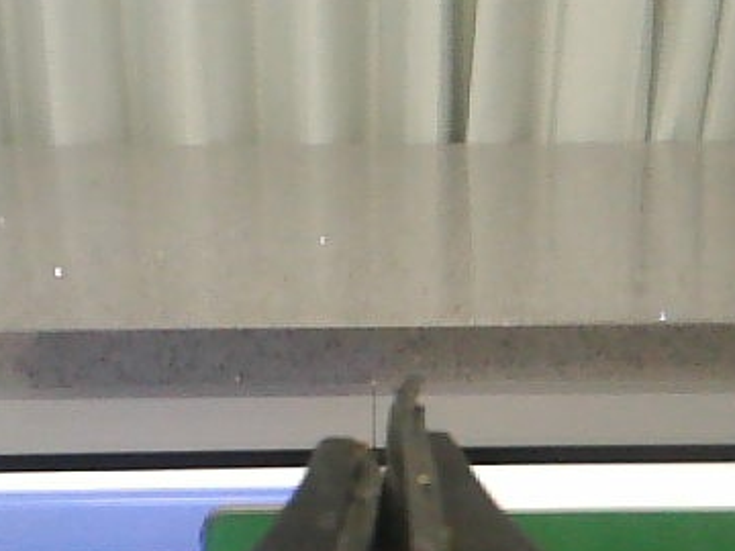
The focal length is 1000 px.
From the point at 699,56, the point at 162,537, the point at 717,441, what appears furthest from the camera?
the point at 699,56

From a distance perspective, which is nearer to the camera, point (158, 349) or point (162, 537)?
point (162, 537)

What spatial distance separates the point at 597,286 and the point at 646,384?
0.086 m

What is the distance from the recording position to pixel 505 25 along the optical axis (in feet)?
3.851

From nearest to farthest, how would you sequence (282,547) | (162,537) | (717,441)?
(282,547)
(162,537)
(717,441)

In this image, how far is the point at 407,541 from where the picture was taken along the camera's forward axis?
9.9cm

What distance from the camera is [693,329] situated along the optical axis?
611 mm

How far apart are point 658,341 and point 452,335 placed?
127 mm

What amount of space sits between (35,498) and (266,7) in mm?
770

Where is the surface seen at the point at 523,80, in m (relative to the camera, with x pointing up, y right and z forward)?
(0.235, 0.188, 1.201)

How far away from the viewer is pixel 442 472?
10.7 cm

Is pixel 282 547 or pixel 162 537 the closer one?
pixel 282 547

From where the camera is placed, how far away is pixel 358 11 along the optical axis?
1.174m

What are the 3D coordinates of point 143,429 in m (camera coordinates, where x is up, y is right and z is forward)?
(-0.098, -0.142, 0.639)

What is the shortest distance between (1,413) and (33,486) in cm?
5.1

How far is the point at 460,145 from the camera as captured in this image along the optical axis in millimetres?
1206

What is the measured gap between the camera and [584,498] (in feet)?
1.974

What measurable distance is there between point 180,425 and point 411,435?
1.779ft

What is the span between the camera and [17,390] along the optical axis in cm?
62.6

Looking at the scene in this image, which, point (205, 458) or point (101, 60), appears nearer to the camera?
point (205, 458)

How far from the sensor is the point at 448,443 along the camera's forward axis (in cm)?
11.5

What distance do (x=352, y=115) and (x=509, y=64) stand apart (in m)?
0.198

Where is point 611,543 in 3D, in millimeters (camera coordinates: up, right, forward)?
(-114, 104, 428)
